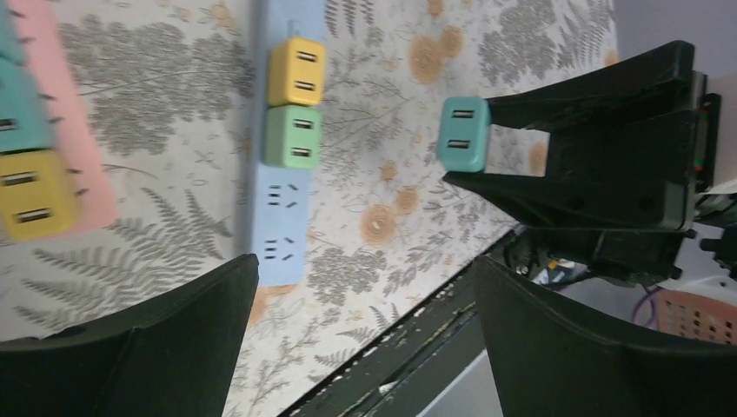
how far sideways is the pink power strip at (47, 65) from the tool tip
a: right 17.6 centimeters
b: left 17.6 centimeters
b
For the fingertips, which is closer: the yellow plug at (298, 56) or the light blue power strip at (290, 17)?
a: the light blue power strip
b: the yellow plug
b
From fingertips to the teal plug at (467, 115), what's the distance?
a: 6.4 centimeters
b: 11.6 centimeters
b
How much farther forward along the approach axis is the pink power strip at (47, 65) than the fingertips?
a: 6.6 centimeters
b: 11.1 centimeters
b
